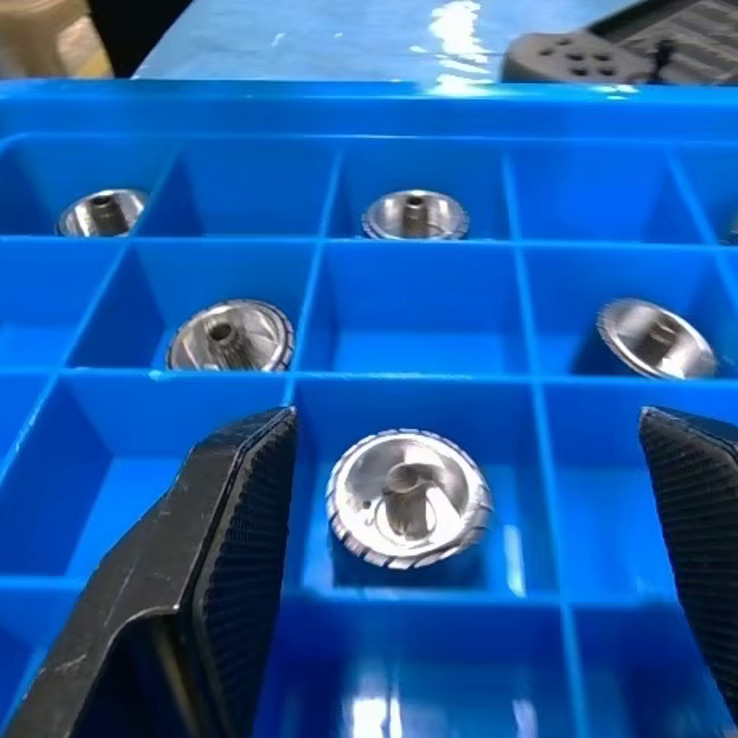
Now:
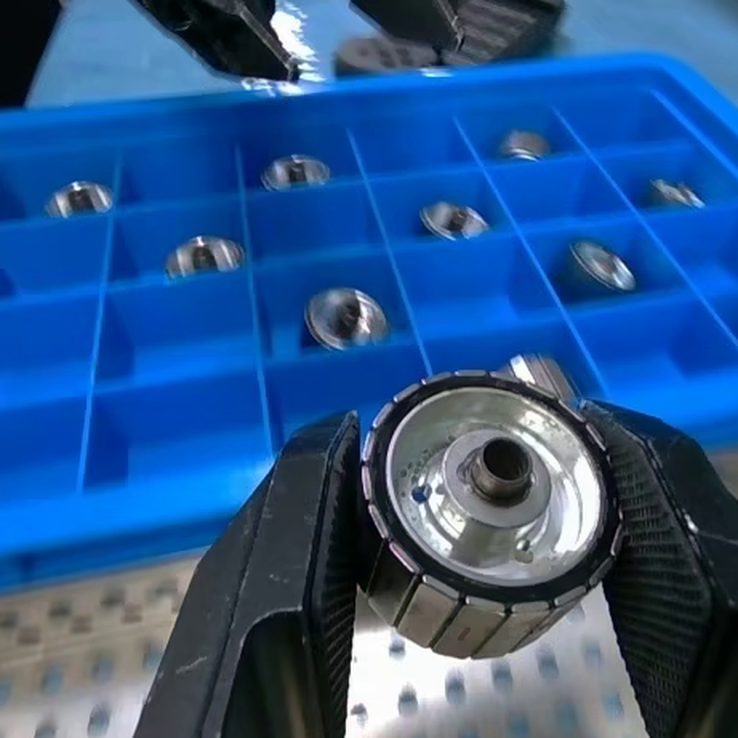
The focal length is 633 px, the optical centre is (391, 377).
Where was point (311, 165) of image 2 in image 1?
[439, 206]
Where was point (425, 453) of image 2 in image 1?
moved
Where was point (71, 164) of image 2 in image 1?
[108, 160]
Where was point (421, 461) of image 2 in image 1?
moved
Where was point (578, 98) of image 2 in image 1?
out of view
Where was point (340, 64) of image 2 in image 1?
[510, 66]
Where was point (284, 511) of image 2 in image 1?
on the gripper
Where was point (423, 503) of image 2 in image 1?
moved
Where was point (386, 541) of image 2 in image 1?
on the gripper
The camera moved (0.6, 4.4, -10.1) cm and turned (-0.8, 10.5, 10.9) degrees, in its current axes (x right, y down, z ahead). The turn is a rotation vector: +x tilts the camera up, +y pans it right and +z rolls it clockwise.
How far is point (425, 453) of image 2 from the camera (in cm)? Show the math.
Match in image 1: it moved, so can't triangulate
Estimated depth: about 8.4 cm
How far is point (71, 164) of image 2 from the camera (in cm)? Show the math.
Match in image 1: (108, 160)
Lens distortion: small
Without the rotation = (108, 160) rotated by (0.8, -10.5, -10.9) degrees = (-90, 201)
Shift in x = -90 - 71 = -161 px
Pixels from centre = -90 - 391 = -481 px
Depth = (focal length * move right - pixels from centre * move ahead) / shift = (633 * 0.6 - (-481) * (-10.1)) / (-161) = (379.8 - 4858.1) / (-161) = -4478.3 / (-161) = 27.8 cm
